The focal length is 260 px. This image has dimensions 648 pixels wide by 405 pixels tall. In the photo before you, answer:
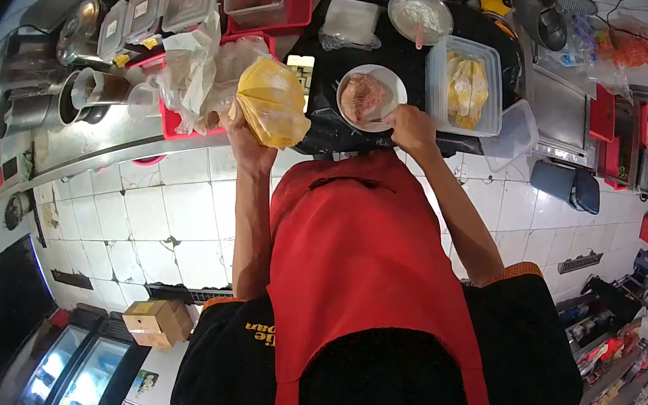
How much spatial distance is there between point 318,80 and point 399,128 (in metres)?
0.267

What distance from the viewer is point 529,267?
29.8 cm

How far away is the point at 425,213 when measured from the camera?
0.422 m

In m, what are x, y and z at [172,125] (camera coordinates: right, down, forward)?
(-0.377, -0.196, 0.551)

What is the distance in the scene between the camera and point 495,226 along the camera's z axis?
1679 millimetres

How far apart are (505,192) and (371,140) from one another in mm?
1523

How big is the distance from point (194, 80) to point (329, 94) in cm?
32.9

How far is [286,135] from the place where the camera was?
1.347 ft

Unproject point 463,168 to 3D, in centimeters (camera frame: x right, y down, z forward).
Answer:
(90.9, -24.2, 153.2)

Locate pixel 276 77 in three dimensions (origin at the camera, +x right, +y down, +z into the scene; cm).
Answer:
(-8.0, -20.3, 38.5)

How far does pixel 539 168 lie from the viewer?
1.512m

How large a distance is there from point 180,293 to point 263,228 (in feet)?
5.850

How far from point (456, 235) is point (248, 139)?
0.395m

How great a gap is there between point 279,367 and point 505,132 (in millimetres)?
818

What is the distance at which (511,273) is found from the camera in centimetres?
31.2

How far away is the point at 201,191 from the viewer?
157.0cm

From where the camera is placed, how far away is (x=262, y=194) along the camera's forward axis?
439 mm

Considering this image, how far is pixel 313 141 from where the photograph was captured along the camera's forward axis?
659 mm
